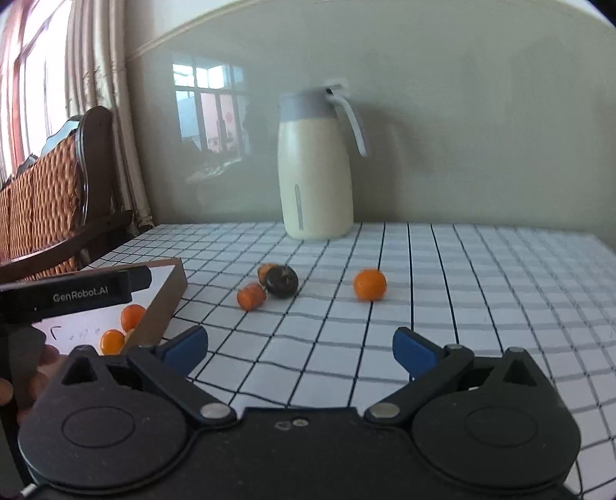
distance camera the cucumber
This photo doesn't show any cucumber.
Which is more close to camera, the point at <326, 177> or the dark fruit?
The dark fruit
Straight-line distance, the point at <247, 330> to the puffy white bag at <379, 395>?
I can't tell, because I don't see any puffy white bag.
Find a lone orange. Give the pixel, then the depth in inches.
<369, 284>, 12.4 in
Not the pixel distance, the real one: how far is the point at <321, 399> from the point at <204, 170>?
25.0 in
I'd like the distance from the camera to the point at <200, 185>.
27.5 in
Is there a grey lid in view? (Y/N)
Y
